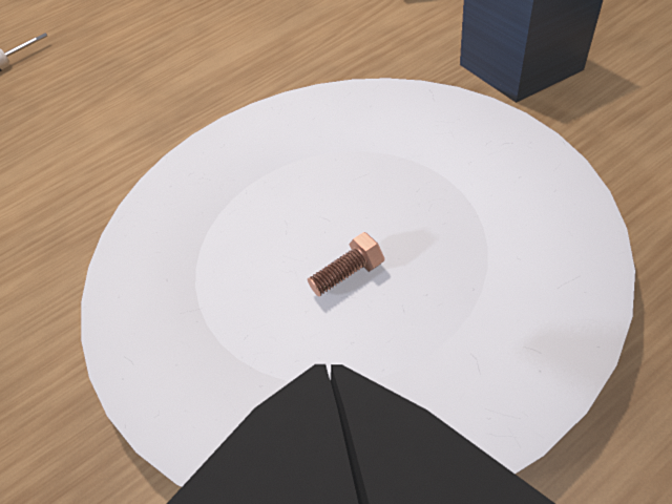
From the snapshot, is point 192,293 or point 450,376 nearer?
point 450,376

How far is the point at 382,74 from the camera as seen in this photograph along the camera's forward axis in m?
0.327

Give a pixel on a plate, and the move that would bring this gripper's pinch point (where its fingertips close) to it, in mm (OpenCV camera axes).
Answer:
(431, 323), offset (41, -7, 58)

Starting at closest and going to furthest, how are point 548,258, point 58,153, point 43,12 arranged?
1. point 548,258
2. point 58,153
3. point 43,12

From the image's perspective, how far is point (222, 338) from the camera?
0.214 m

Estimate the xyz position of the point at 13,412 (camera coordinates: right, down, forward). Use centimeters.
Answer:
(-14.2, 7.1, 20.9)

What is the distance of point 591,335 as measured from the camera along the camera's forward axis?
0.183 m

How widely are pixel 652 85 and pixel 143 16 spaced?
399 mm

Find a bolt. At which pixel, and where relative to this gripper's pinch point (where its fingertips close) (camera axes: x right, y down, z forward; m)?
(348,264), offset (0.007, -0.031, 0.068)

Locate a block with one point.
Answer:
[526,42]

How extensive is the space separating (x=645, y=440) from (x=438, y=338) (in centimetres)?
7.3

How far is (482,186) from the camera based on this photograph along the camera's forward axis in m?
0.245

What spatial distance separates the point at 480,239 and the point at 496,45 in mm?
123

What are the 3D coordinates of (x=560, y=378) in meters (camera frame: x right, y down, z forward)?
(0.075, 0.043, 0.175)

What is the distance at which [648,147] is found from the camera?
25.5 cm

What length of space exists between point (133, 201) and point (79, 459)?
0.131 meters

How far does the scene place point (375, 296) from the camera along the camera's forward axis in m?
0.217

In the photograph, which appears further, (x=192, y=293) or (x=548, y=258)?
(x=192, y=293)

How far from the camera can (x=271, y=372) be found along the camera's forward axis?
201mm

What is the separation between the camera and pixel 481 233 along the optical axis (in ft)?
0.758
